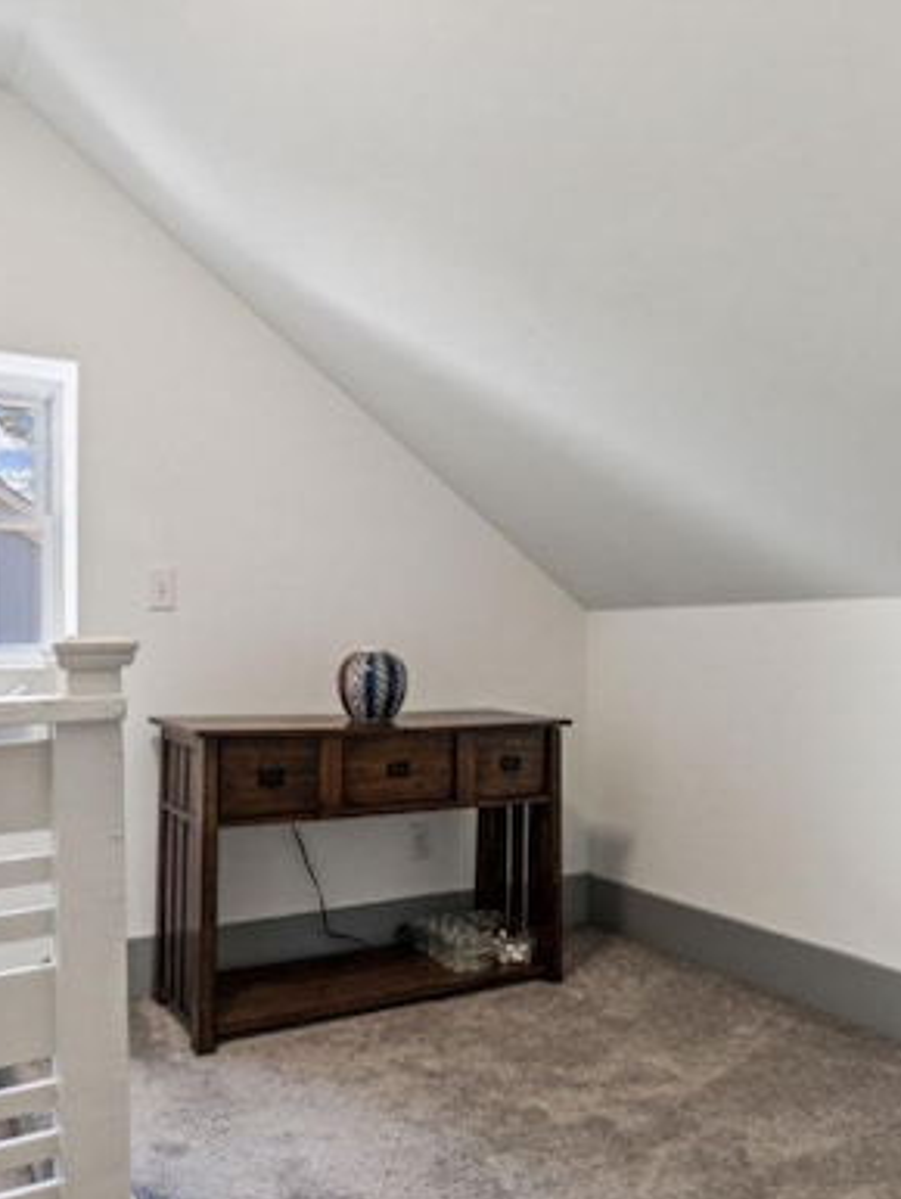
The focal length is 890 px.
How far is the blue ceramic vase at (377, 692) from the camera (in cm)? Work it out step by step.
Opposite edges: (372, 649), (372, 724)
Physical size ~ 20.1 cm
Apparent size = 724 - 649 = 75 px
Distance from the camera = focal length * physical size / apparent size = 890 * 20.1 / 75 = 238.5 cm
